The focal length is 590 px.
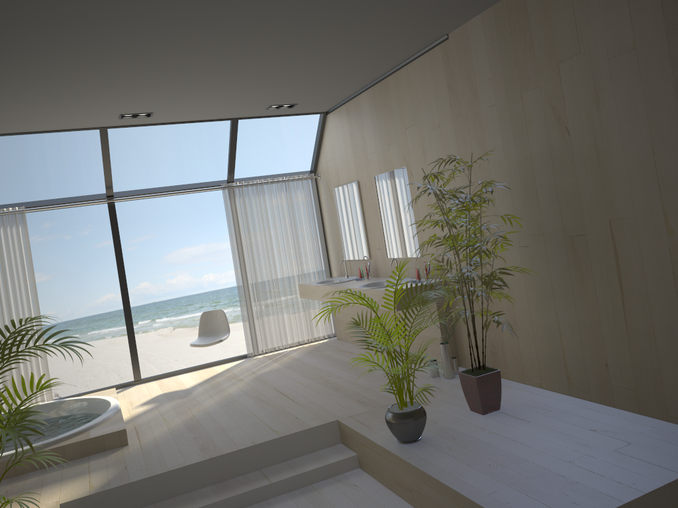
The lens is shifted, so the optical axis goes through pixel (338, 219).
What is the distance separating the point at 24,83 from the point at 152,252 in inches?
502

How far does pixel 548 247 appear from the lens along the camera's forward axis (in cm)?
397

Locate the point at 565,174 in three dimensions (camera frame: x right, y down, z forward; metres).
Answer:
(1.45, -0.28, 3.74)

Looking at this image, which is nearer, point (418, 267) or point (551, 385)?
point (551, 385)

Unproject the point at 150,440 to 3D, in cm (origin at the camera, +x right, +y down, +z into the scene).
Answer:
(-142, 168, 443)

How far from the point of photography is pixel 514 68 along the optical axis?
403cm

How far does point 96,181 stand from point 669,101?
15.5m

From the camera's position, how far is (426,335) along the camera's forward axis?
17.5ft

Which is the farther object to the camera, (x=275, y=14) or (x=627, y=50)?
(x=275, y=14)

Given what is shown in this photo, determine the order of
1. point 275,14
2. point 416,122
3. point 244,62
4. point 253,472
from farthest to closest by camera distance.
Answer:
point 416,122, point 244,62, point 253,472, point 275,14

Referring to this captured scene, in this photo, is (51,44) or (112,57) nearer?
(51,44)

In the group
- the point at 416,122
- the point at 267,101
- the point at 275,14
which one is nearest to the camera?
the point at 275,14

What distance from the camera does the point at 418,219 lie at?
5435mm

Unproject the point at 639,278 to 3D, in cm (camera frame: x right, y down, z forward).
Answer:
(172, 34, 335)

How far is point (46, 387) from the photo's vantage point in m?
2.81

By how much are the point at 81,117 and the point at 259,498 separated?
373 cm

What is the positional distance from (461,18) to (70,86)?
299cm

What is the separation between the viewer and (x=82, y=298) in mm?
15681

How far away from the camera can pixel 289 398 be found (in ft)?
16.4

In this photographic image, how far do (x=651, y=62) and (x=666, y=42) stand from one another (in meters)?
0.12

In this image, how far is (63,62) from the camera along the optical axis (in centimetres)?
393

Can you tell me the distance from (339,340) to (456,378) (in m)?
2.58

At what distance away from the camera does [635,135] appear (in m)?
3.25
